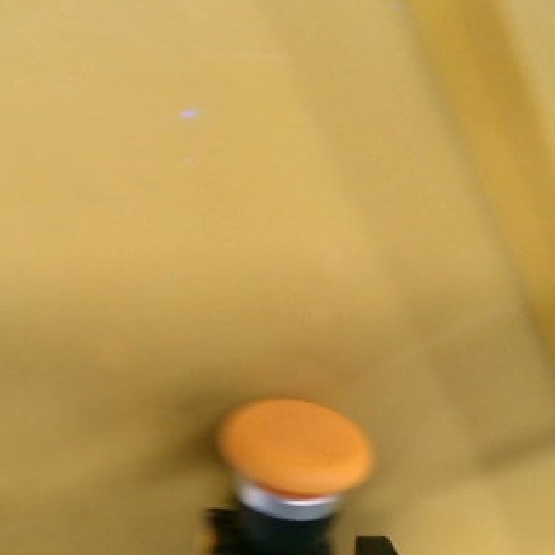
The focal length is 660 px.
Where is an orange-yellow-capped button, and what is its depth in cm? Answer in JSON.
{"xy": [291, 445], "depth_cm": 16.8}
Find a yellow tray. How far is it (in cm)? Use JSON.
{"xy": [131, 176], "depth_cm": 17.0}
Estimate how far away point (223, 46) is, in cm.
16.0
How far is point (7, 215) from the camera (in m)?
0.174
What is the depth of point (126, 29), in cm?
15.9
